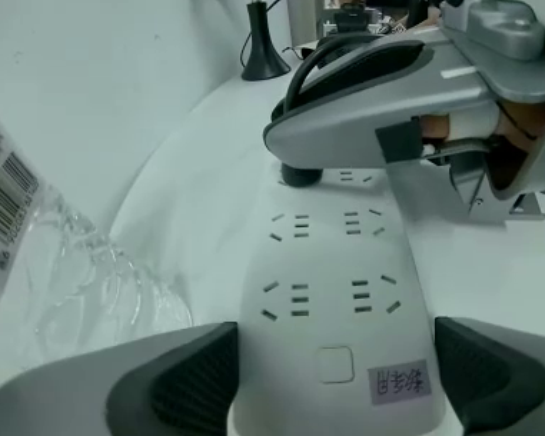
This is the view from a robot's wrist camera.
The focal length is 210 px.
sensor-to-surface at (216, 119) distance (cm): 29.8
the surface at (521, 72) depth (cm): 3.4
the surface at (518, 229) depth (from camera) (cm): 9.9
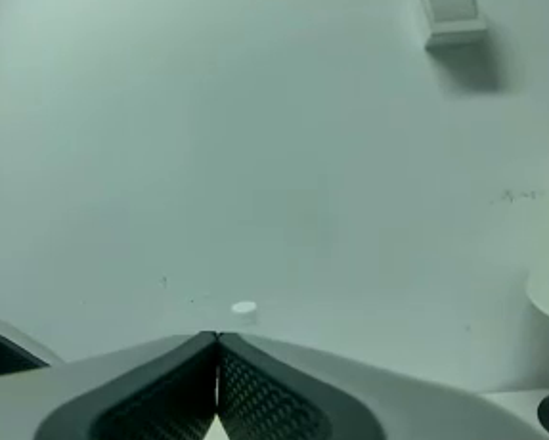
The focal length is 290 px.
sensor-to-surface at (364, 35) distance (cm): 38.1
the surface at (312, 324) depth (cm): 45.4
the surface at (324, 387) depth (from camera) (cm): 7.1
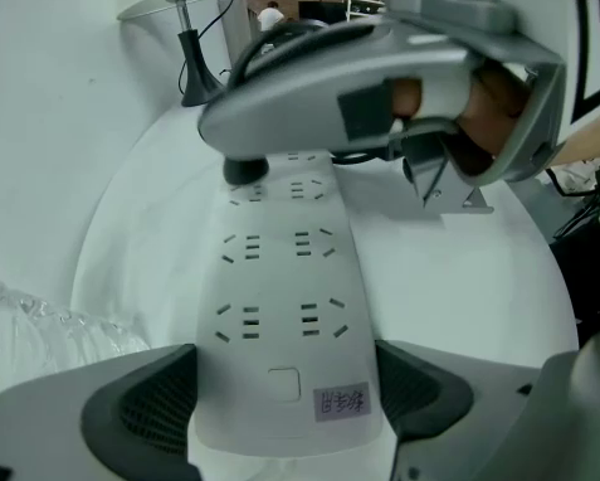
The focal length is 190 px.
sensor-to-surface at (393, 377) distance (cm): 7.2
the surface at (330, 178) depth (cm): 13.4
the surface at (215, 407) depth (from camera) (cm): 7.0
